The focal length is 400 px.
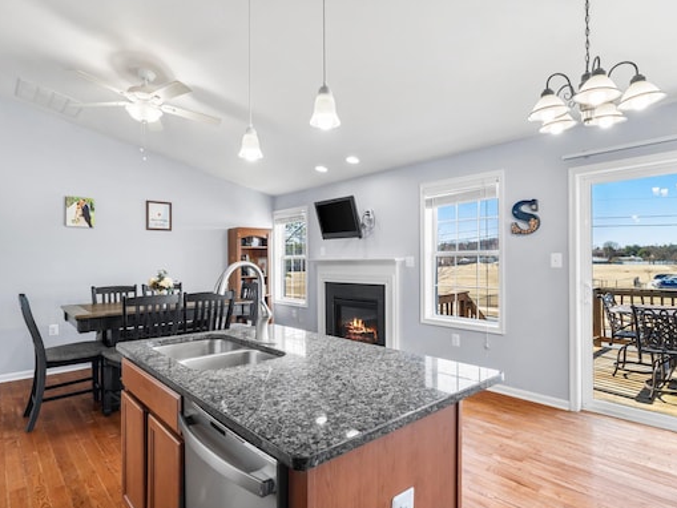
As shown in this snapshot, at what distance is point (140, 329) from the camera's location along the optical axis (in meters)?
3.09

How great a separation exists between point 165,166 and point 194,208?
0.64 metres

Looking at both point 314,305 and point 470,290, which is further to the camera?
point 314,305

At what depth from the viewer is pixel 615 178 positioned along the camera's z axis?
2997 millimetres

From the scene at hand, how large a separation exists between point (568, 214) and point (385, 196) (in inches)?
79.3

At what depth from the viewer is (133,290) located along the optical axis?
4.10m

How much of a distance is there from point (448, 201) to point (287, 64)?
2075mm

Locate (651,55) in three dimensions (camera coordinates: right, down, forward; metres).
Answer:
(1.76, -1.12, 2.21)

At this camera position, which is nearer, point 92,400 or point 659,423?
point 659,423

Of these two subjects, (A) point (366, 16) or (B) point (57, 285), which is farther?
(B) point (57, 285)

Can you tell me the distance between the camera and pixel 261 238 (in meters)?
6.11

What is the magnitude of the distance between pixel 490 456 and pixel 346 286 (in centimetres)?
286

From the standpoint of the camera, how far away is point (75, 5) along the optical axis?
257 centimetres

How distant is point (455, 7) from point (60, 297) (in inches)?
189

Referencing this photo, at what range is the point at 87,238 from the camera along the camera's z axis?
477 centimetres

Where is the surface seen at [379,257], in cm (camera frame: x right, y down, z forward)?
(49, 4, 472)

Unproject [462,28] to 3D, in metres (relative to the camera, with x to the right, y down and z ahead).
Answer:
(0.69, -1.25, 2.22)

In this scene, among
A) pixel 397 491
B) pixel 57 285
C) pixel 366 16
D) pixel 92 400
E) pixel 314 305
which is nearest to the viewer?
pixel 397 491

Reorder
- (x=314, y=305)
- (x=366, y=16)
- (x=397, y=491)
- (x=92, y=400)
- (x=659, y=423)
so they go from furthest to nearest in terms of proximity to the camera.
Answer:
(x=314, y=305) → (x=92, y=400) → (x=659, y=423) → (x=366, y=16) → (x=397, y=491)

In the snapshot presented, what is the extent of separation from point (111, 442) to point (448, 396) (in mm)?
2710

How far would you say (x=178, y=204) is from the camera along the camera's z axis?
5.47 metres

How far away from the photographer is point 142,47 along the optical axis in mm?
2911

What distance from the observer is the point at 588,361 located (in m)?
3.11
